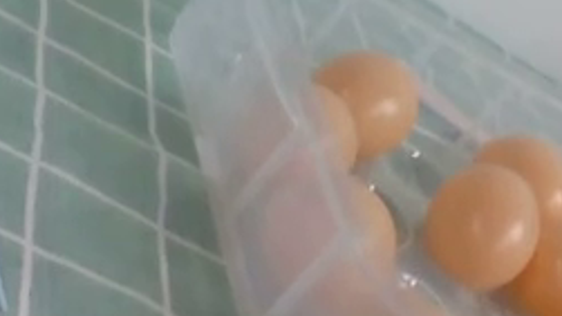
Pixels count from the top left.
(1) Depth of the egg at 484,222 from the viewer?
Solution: 50 centimeters
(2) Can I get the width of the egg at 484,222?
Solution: 4 centimeters
